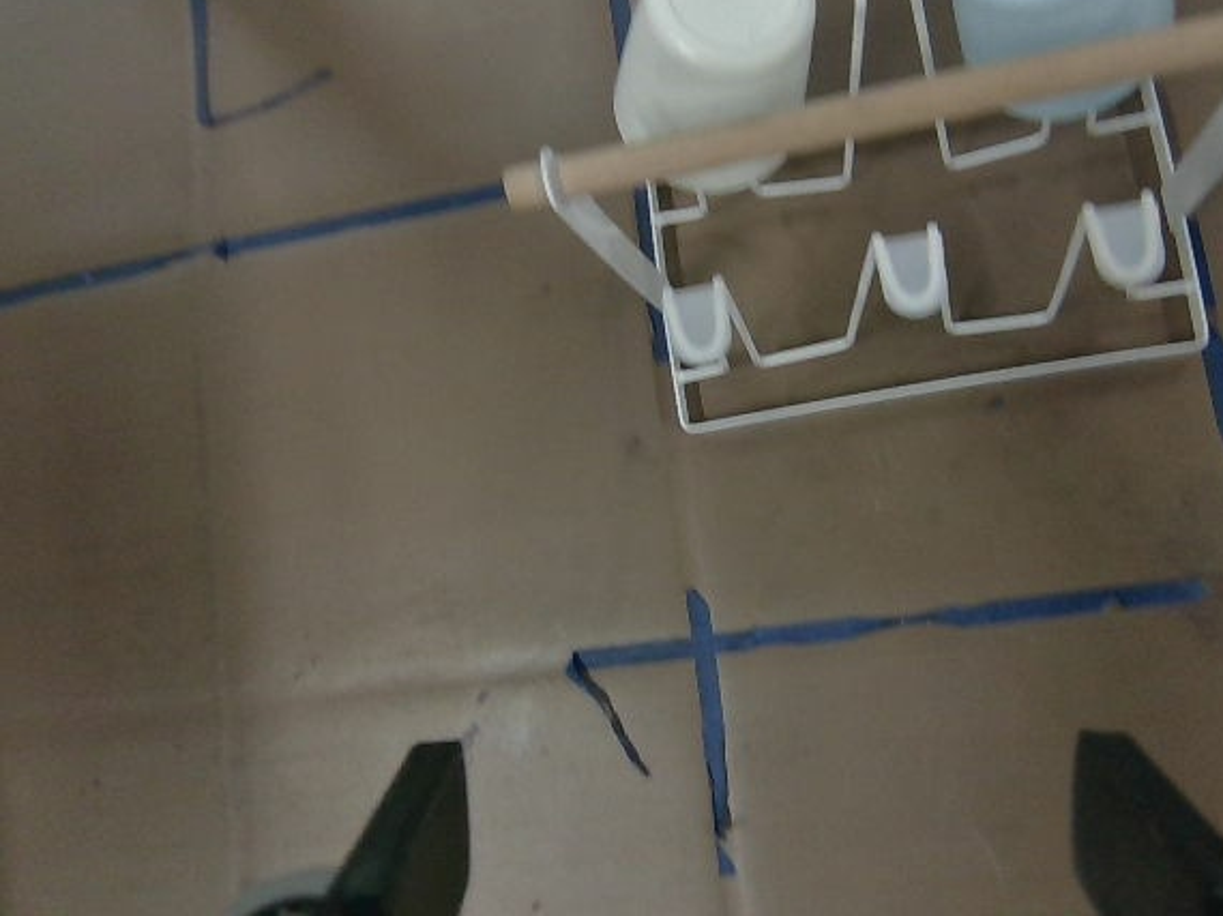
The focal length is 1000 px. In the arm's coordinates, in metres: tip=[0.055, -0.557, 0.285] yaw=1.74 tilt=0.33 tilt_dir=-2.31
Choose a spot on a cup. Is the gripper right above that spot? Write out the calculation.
Cup: pixel (721, 26)
Going straight down, the gripper lands at: (858, 622)
Error right in the image ≈ -0.029 m
Error up in the image ≈ 0.214 m
Image right, in the arm's axes = (cos(yaw), sin(yaw)) = (cos(1.74), sin(1.74)) = (-0.168, 0.986)
Image up, in the arm's axes = (-sin(yaw), cos(yaw)) = (-0.986, -0.168)
Move = error right × image right + error up × image up = -0.029 × (-0.168, 0.986) + 0.214 × (-0.986, -0.168) = (-0.206, -0.065) m
Goal = tip + move = (0.055, -0.557) + (-0.206, -0.065) = (-0.151, -0.622) m
Length of the move = √((-0.206)² + (-0.065)²) = 0.216 m
Lined up (within 0.02 m)? 0.216 ≥ 0.02, so no
